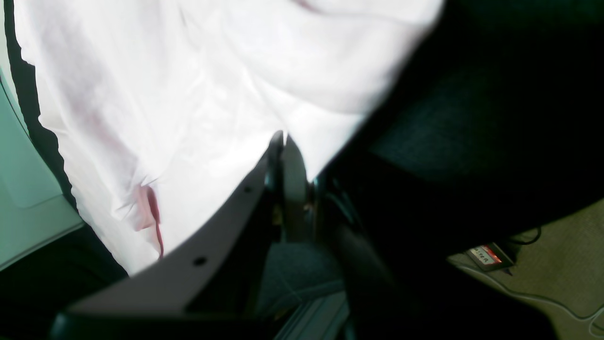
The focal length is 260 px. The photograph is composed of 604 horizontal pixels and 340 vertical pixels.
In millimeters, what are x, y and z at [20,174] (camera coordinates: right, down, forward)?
(-714, 10, 643)

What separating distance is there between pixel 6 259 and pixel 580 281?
1456mm

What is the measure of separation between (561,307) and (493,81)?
43.17 inches

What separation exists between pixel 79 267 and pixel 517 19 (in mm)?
893

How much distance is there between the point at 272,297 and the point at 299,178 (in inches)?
5.35

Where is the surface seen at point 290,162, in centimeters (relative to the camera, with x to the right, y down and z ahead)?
(-0.5, -0.3, 9.9)

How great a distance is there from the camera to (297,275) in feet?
0.532

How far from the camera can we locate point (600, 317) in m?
0.711

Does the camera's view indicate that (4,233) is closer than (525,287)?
Yes

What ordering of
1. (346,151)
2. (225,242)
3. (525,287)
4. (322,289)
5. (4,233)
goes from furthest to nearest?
1. (525,287)
2. (4,233)
3. (322,289)
4. (346,151)
5. (225,242)

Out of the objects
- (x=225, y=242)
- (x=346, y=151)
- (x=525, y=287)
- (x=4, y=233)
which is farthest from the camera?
(x=525, y=287)

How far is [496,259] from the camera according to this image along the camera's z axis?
2.448ft

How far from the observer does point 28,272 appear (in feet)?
1.933

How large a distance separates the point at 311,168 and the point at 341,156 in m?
0.012

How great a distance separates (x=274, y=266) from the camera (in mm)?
174

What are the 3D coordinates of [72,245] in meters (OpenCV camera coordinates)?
(-0.584, 0.191, 0.650)

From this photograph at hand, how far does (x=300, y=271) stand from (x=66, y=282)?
0.771m

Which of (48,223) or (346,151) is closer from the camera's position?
(346,151)

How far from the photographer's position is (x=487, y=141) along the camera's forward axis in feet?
0.246

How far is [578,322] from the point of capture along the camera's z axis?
74.9 centimetres

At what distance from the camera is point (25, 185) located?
640 mm

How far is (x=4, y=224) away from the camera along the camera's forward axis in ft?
1.944
